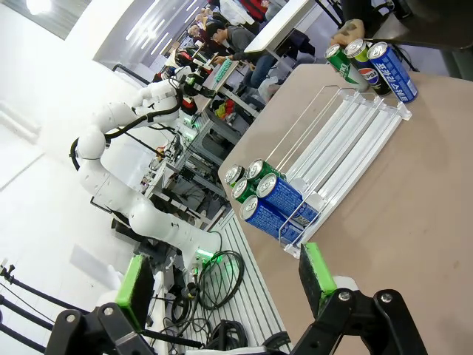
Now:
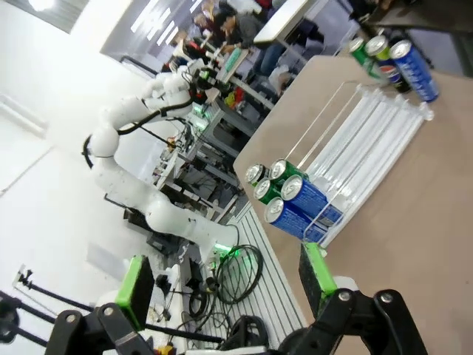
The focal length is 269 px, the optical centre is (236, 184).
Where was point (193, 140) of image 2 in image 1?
[182, 150]
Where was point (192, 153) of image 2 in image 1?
[181, 163]
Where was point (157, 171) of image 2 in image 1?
[146, 181]
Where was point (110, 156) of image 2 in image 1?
[96, 158]
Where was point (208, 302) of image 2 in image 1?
[190, 308]
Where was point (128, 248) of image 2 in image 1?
[114, 255]
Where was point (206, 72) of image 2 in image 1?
[192, 78]
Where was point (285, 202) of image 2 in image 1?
[260, 199]
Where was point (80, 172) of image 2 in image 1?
[68, 178]
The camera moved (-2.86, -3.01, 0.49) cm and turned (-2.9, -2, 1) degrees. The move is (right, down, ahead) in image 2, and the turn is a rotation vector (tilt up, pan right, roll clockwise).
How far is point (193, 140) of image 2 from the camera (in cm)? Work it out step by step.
In image 1: (182, 150)
Lens distortion: small
Without the rotation = (182, 150) rotated by (2.9, 2, -1) degrees = (191, 137)
Shift in y = 137 - 140 = -3 px, too small to triangulate
Estimated depth ≈ 271.9 cm
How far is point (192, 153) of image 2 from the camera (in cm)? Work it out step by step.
In image 1: (181, 163)
Lens distortion: small
Without the rotation = (181, 163) rotated by (2.9, 2, -1) degrees = (190, 150)
Shift in y = 150 - 153 = -3 px, too small to triangulate
Estimated depth ≈ 263.4 cm
